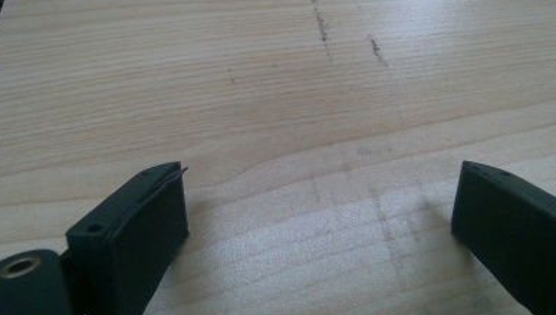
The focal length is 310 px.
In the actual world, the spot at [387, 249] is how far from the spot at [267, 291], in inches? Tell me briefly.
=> The Euclidean distance from the spot at [387, 249] to the spot at [267, 291] measures 1.5 inches.
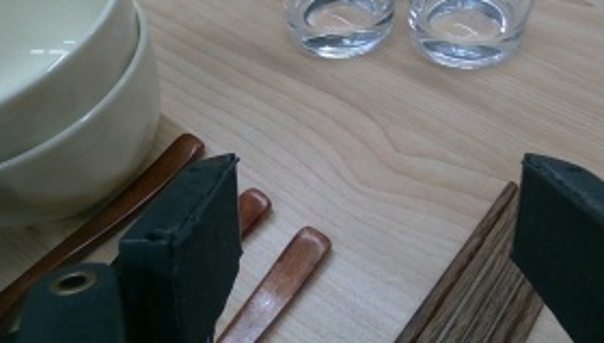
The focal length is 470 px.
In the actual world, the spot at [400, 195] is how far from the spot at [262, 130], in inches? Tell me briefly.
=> The Euclidean distance from the spot at [400, 195] to the spot at [262, 130] measures 3.1 inches.
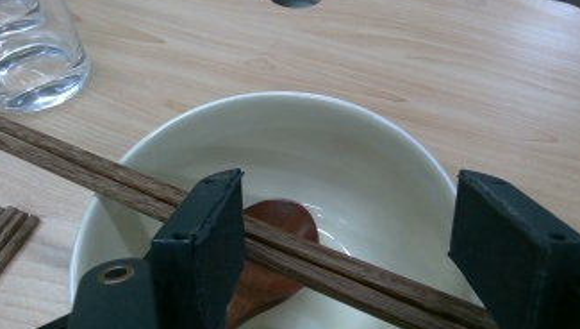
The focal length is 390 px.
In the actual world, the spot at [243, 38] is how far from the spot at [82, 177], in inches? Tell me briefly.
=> The Euclidean distance from the spot at [243, 38] to the spot at [82, 177] measures 7.6 inches.
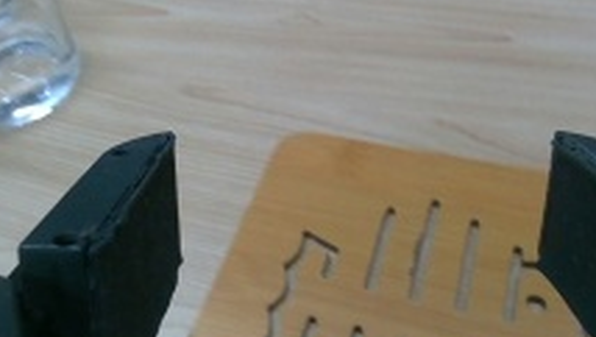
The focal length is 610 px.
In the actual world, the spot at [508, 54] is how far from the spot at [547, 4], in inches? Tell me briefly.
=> The Euclidean distance from the spot at [508, 54] to the spot at [547, 4] measures 1.7 inches.
